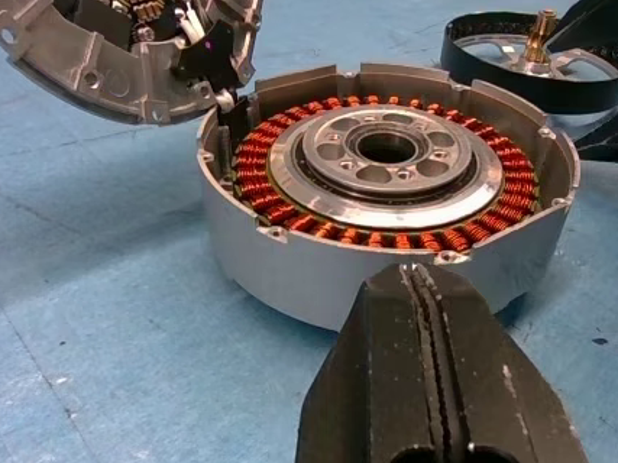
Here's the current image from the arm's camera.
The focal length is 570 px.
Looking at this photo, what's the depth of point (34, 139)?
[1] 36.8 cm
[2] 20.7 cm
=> 2
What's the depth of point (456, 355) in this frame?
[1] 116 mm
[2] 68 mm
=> 2
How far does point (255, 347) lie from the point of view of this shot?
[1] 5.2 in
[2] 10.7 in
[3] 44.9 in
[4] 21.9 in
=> 1
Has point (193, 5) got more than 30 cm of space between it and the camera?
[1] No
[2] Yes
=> 1
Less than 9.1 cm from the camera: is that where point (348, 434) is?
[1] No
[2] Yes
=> 2
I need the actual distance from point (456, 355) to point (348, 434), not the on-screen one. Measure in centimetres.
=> 1.7 cm
